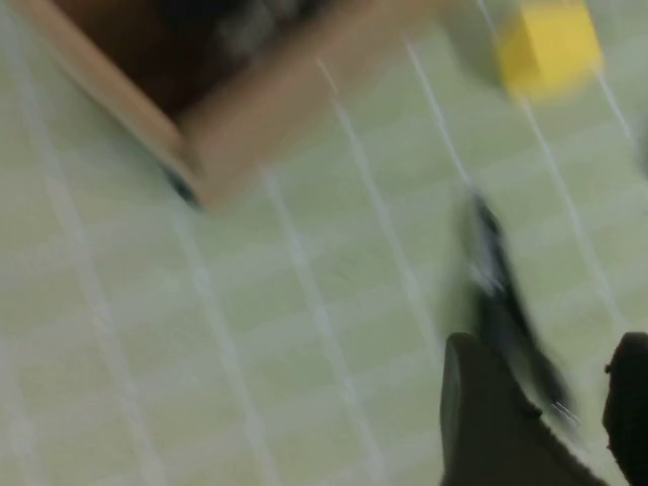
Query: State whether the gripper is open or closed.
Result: It is open.
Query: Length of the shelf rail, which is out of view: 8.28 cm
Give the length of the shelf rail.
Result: 8.28 cm
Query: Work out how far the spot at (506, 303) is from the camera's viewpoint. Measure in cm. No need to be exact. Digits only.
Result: 32
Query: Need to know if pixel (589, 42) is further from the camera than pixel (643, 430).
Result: Yep
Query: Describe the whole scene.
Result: A blurry view looks down on a pale green surface marked with whitish lines. A brown open box with something dark inside is at the top left, and a yellow block-like object is at the top right. A long, dark object lies near the two black gripper fingers at the bottom right.
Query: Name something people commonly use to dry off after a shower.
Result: A towel
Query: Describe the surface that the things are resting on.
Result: They are on a pale green surface with a grid of whitish lines.
